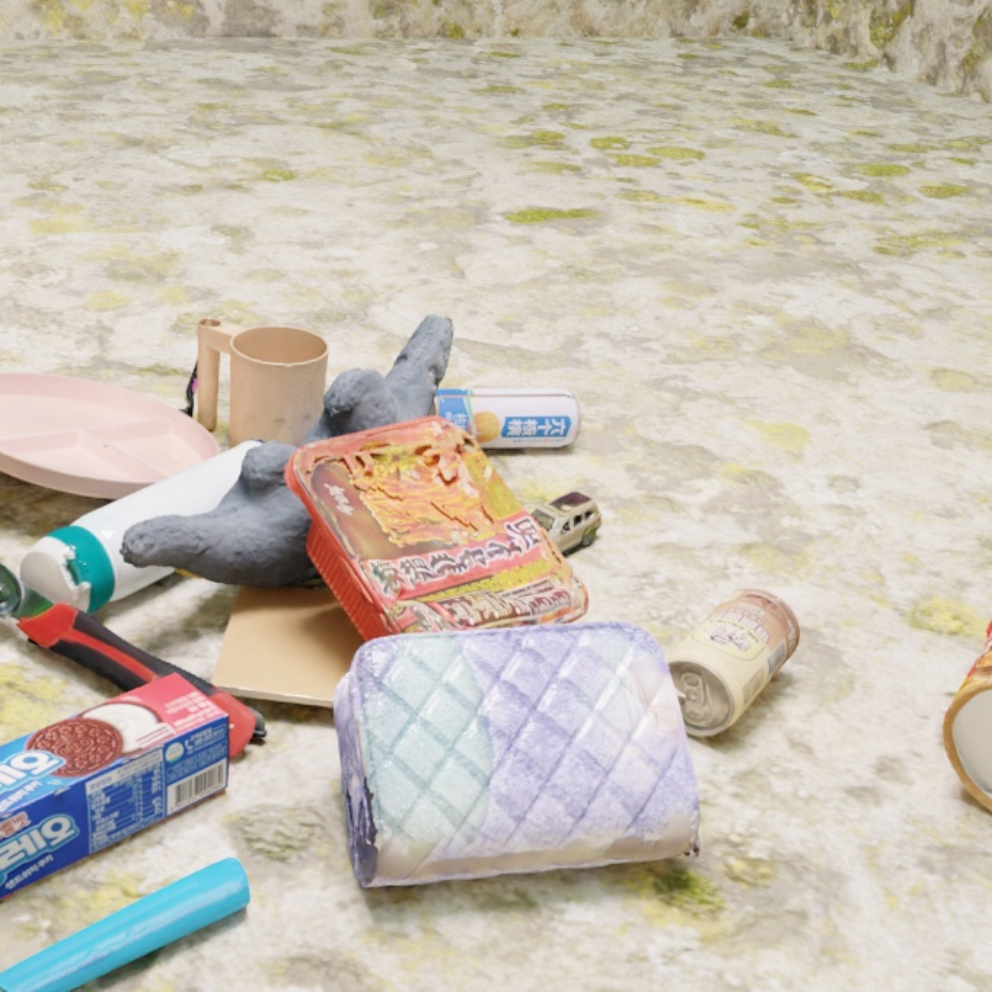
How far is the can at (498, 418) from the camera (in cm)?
119.8
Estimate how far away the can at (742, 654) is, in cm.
88.9
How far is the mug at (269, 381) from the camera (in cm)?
115.1
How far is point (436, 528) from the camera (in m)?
0.861
